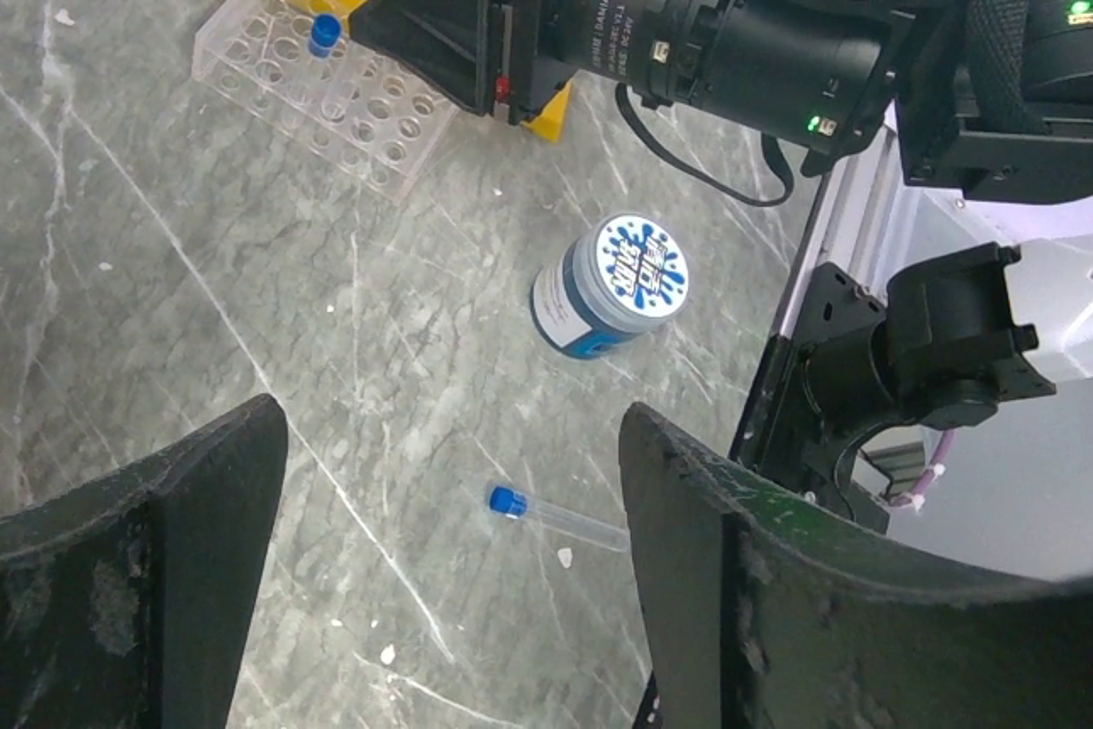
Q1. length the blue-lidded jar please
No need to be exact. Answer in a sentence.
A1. I make the blue-lidded jar about 4 inches.

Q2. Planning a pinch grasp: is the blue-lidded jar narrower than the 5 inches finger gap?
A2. yep

